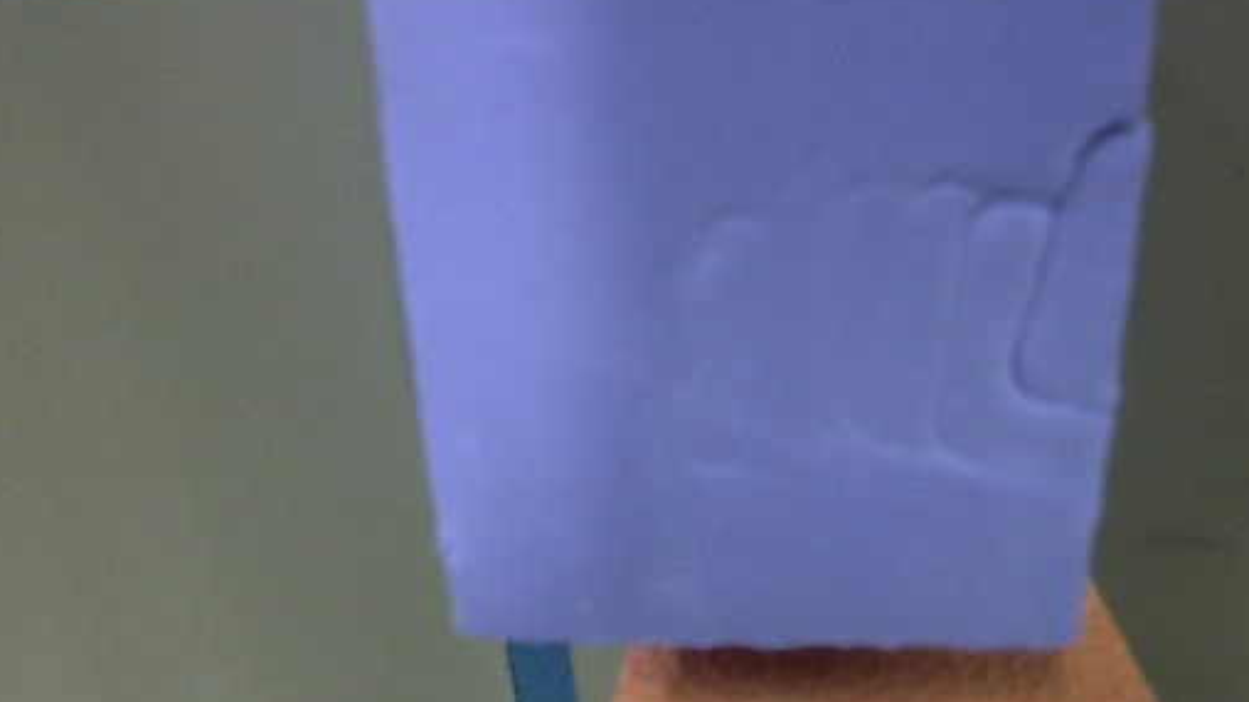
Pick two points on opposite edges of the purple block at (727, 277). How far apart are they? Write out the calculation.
Physical size ≈ 5.9 cm
Edge pixels: (402, 277), (1129, 277)
Apparent size = 1129 - 402 = 727 px
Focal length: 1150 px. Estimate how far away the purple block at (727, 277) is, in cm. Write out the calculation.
Distance from the camera = focal length · physical size / apparent size = 1150 · 5.9 / 727 = 9.3 cm
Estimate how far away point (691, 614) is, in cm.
10.4
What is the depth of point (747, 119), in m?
0.09
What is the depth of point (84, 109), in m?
0.15
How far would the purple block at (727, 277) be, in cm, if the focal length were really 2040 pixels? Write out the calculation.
Distance from the camera = focal length · physical size / apparent size = 2040 · 5.9 / 727 = 16.6 cm
